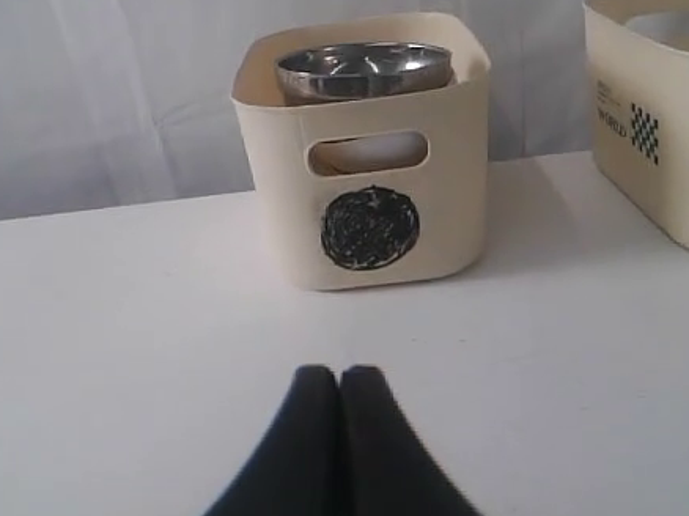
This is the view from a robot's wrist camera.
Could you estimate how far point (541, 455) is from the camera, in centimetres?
39.0 centimetres.
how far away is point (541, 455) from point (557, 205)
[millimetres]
299 millimetres.
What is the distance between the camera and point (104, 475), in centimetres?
41.2 centimetres.
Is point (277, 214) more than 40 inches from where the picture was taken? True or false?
False.
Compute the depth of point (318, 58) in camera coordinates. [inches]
21.3 inches.
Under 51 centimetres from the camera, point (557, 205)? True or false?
False.
